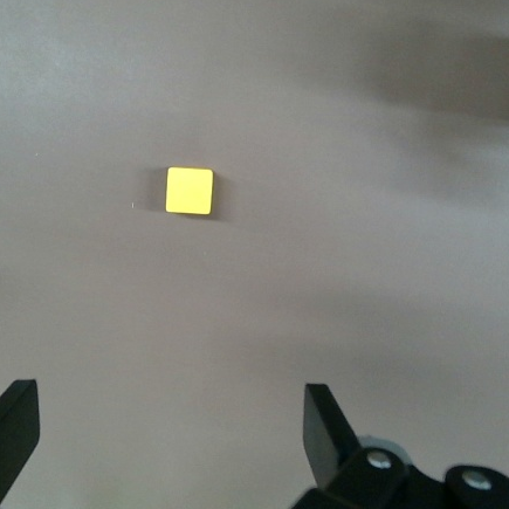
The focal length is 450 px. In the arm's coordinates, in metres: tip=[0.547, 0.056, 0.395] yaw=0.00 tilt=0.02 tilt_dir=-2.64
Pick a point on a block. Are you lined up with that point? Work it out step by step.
Block: pixel (190, 192)
Where the gripper would land: (198, 238)
Error right in the picture ≈ -0.008 m
Error up in the picture ≈ 0.058 m
Picture right, in the arm's axes = (cos(yaw), sin(yaw)) = (cos(0.00), sin(0.00)) = (1.000, 0.000)
Picture up, in the arm's axes = (-sin(yaw), cos(yaw)) = (0.000, 1.000)
Move = error right * picture right + error up * picture up = -0.008 * (1.000, 0.000) + 0.058 * (0.000, 1.000) = (-0.008, 0.058) m
New position = tip + move = (0.547, 0.056) + (-0.008, 0.058) = (0.539, 0.114) m
Distance to move = sqrt((-0.008)^2 + 0.058^2) = 0.059 m
Lined up (within 0.02 m)? 0.059 >= 0.02, so no
